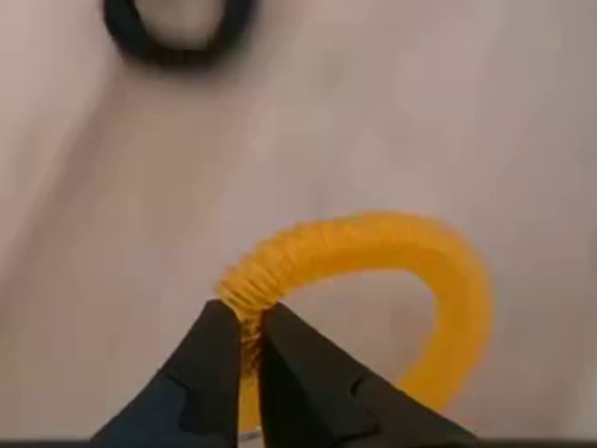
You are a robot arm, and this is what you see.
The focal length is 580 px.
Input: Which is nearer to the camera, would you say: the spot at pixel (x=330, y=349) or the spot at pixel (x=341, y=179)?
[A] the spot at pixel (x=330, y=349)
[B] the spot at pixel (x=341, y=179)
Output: [A] the spot at pixel (x=330, y=349)
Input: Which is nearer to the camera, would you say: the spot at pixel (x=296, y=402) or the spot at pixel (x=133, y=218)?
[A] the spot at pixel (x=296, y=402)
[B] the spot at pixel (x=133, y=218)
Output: [A] the spot at pixel (x=296, y=402)
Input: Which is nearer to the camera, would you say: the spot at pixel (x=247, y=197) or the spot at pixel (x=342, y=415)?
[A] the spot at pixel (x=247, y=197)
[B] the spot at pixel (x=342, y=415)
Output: [B] the spot at pixel (x=342, y=415)
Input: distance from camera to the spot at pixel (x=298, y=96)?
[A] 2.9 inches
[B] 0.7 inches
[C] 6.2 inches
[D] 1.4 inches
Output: [C] 6.2 inches
